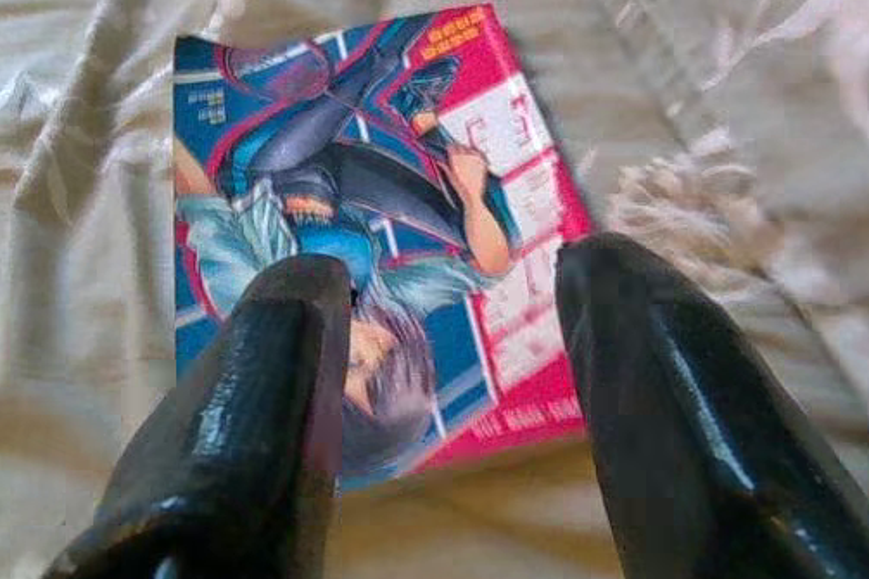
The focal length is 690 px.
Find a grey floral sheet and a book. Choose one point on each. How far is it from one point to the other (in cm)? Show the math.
Grey floral sheet: pixel (757, 44), depth ≈ 23.6 cm
Book: pixel (389, 147), depth ≈ 27.6 cm
Gap in the image plane ≈ 13.3 cm
Depth gap = 27.6 - 23.6 = 4.0 cm
Distance = √(gap in the image plane² + depth gap²) = √(13.3² + 4.0²) = 13.9 cm
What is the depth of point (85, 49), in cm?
34.8
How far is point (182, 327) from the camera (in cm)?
22.6
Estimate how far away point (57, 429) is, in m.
0.233
